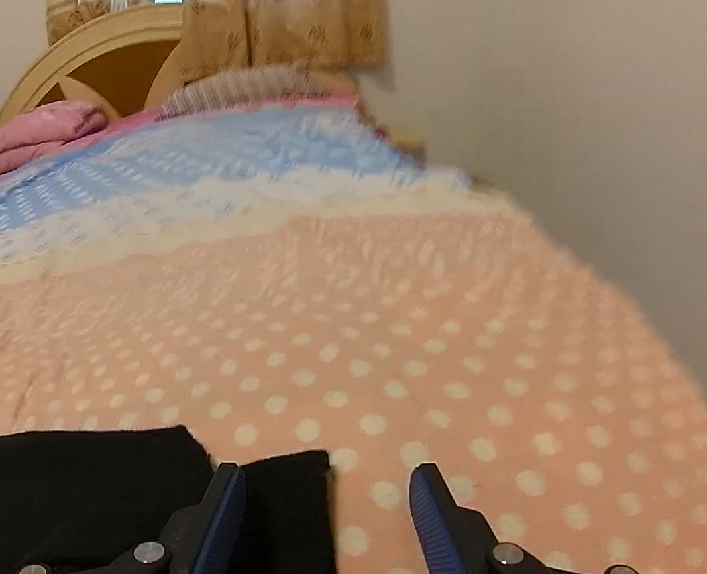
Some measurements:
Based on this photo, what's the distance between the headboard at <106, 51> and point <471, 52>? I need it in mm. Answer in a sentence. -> I get 1653 mm.
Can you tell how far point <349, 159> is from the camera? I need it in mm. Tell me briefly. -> Estimated at 635 mm.
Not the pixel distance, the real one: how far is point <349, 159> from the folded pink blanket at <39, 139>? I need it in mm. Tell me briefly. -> 1382 mm or so.
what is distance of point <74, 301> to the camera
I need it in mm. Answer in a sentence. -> Its depth is about 326 mm.
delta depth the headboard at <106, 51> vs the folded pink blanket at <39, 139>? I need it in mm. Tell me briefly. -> Roughly 213 mm.
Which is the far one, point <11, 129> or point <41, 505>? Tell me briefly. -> Probably point <11, 129>.
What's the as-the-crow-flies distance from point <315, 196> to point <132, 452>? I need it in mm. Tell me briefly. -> Approximately 363 mm.
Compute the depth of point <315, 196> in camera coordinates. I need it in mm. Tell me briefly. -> 460 mm.
